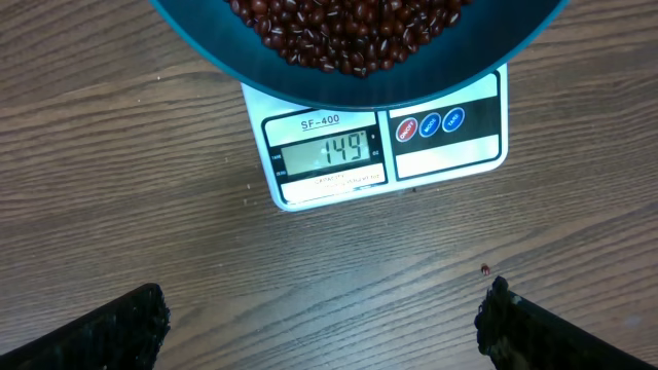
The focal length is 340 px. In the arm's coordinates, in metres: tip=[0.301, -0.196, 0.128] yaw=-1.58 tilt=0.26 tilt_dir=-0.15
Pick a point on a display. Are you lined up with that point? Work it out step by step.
Display: at (341, 149)
Spot straight below the gripper: (322, 200)
Offset right in the picture ~ 0.012 m
Offset up in the picture ~ 0.033 m
Picture right, in the arm's axes = (cos(yaw), sin(yaw)) = (cos(-1.58), sin(-1.58)) = (-0.009, -1.000)
Picture up, in the arm's axes = (-sin(yaw), cos(yaw)) = (1.000, -0.009)
Move = offset right * picture right + offset up * picture up = 0.012 * (-0.009, -1.000) + 0.033 * (1.000, -0.009) = (0.033, -0.012) m
Goal = tip + move = (0.301, -0.196) + (0.033, -0.012) = (0.334, -0.208) m
Length of the move = sqrt(0.033**2 + (-0.012)**2) = 0.035 m
Lined up (within 0.02 m)? 0.035 >= 0.02, so no
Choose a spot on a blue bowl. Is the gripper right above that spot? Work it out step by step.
Blue bowl: at (501, 24)
Spot straight below the gripper: (322, 200)
Offset right in the picture ~ 0.071 m
Offset up in the picture ~ 0.090 m
Picture right, in the arm's axes = (cos(yaw), sin(yaw)) = (cos(-1.58), sin(-1.58)) = (-0.009, -1.000)
Picture up, in the arm's axes = (-sin(yaw), cos(yaw)) = (1.000, -0.009)
Move = offset right * picture right + offset up * picture up = 0.071 * (-0.009, -1.000) + 0.090 * (1.000, -0.009) = (0.089, -0.072) m
Goal = tip + move = (0.301, -0.196) + (0.089, -0.072) = (0.390, -0.268) m
Length of the move = sqrt(0.089**2 + (-0.072)**2) = 0.114 m
Lined up (within 0.02 m)? 0.114 >= 0.02, so no
